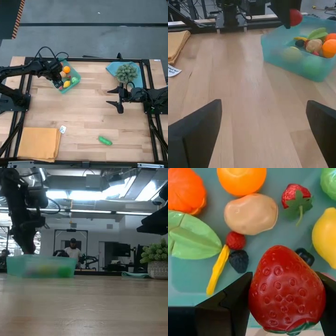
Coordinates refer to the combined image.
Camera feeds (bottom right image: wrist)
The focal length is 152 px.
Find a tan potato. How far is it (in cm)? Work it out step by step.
Position in the image: (250, 213)
Edge pixels: (226, 223), (277, 205)
Size in the image = √((277 − 226)² + (223 − 205)²) = 54 px
True size ≈ 5.6 cm
Distance from the camera = focal length × true size ÷ size in the image = 152 × 5.6 ÷ 54 = 15.8 cm
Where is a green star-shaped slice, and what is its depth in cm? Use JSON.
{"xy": [181, 235], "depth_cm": 14.8}
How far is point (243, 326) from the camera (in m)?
0.080
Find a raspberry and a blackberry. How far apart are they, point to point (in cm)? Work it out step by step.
Raspberry: at (235, 240), depth ≈ 16.5 cm
Blackberry: at (238, 260), depth ≈ 16.9 cm
Offset across the image ≈ 2.2 cm
Depth offset = 16.9 − 16.5 = 0.4 cm
Straight-line distance = √(offset across the image² + depth offset²) = √(2.2² + 0.4²) = 2.2 cm
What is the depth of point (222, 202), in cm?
18.7
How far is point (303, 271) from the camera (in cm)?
7.5
